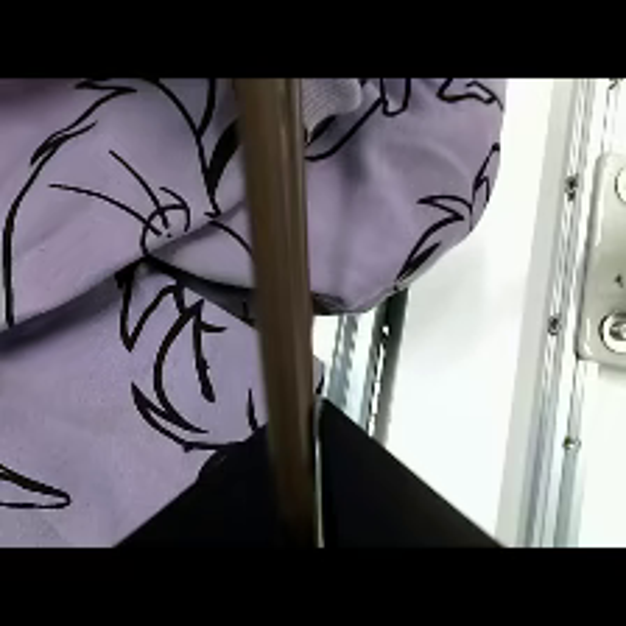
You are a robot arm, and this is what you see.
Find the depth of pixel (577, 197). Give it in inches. 12.6 inches.
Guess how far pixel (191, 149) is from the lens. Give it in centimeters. 19.6 centimeters.
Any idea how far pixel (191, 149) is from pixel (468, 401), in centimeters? 18.1 centimeters.
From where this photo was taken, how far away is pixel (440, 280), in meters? 0.309 meters.
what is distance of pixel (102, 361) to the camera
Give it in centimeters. 21.3 centimeters.
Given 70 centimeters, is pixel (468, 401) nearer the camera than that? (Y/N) Y.
